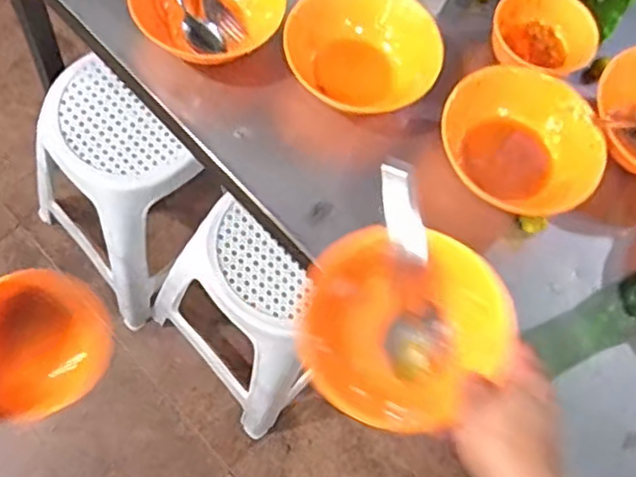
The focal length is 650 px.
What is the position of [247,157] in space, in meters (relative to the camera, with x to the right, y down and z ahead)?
(-0.075, -0.082, 0.670)

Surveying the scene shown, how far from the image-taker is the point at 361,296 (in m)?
0.554

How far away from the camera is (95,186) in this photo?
106.7cm

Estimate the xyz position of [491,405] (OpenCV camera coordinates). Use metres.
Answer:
(0.114, 0.113, 0.447)

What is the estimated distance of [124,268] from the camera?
1170mm

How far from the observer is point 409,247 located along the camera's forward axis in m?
0.544

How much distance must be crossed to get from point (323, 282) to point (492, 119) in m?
0.259

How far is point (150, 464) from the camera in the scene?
1.287 metres

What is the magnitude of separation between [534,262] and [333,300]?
0.228 m

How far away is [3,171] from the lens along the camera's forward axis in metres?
1.465

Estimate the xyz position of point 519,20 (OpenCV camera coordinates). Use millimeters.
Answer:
(215, -236, 761)

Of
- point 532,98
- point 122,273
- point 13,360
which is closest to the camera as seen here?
point 13,360

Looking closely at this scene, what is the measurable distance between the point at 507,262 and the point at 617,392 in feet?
0.499

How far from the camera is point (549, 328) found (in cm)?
64.9

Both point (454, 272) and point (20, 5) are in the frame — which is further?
point (20, 5)

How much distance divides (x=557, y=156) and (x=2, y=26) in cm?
145.5

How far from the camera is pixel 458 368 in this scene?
538mm

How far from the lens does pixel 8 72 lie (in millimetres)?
1578

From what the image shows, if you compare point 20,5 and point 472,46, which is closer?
point 472,46

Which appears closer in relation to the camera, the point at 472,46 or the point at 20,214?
the point at 472,46

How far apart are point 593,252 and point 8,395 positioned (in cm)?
55.0

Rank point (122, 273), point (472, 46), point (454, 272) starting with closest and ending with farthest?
point (454, 272) → point (472, 46) → point (122, 273)

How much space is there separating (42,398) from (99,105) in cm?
70.9
